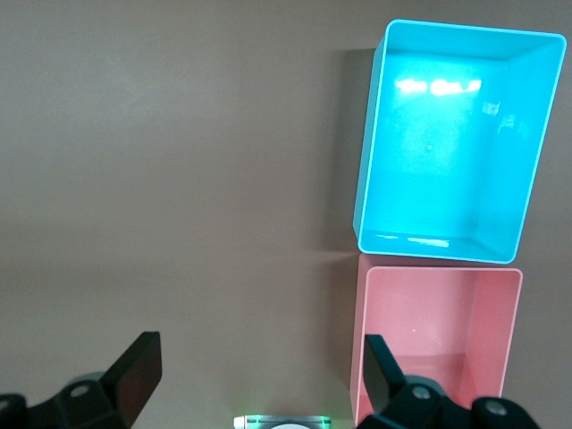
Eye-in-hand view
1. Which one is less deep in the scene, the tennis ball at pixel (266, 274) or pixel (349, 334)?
This image doesn't seem to have a tennis ball in it.
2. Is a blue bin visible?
yes
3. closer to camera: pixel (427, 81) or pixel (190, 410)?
Pretty sure it's pixel (427, 81).
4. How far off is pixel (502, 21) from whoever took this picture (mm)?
About 518 mm.
